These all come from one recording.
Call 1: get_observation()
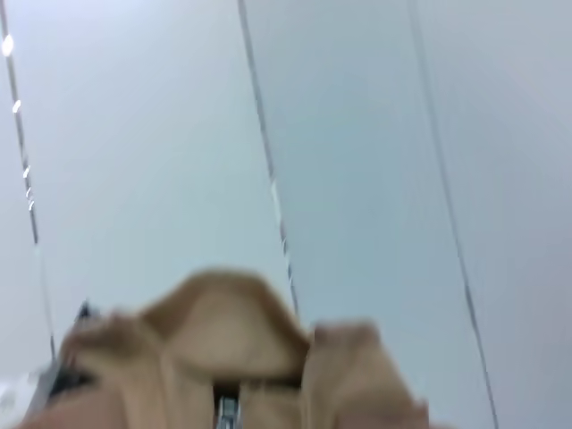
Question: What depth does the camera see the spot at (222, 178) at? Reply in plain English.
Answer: It's 0.973 m away.

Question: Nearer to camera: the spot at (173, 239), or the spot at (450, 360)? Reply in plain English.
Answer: The spot at (450, 360), by the look of it.

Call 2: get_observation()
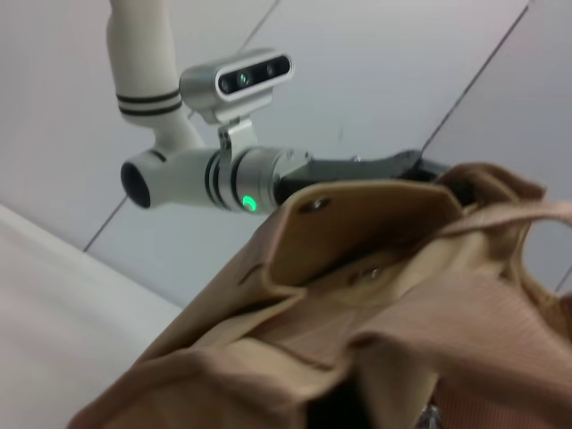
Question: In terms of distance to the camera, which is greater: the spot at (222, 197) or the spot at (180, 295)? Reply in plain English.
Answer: The spot at (180, 295) is deeper.

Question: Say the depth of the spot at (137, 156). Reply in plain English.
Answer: Looks like 0.533 m.

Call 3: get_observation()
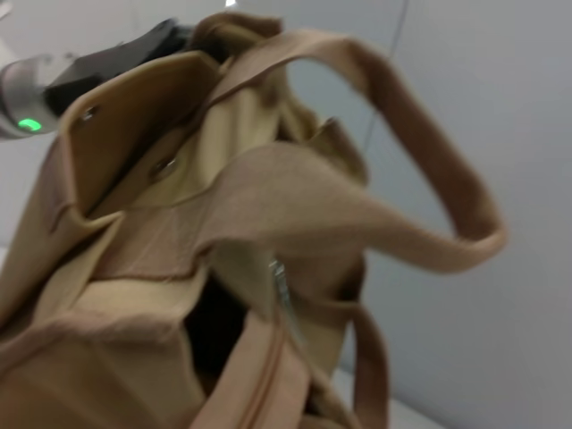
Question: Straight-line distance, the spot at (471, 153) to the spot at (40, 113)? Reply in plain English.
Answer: Around 0.500 m, point to point.

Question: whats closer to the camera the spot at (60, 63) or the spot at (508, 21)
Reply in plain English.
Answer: It looks like the spot at (60, 63) is nearer.

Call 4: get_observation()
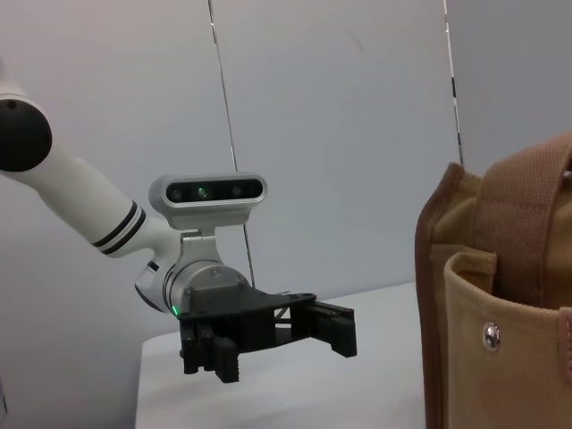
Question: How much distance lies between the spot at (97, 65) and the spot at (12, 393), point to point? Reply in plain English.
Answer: Best guess: 0.509 m.

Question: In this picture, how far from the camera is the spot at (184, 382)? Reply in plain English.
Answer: I'd say 0.651 m.

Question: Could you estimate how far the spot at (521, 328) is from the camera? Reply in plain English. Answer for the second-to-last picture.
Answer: 0.751 m from the camera.

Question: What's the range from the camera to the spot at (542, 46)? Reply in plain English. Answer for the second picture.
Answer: The depth is 1.004 m.

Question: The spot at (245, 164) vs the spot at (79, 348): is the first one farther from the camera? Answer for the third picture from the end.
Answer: no

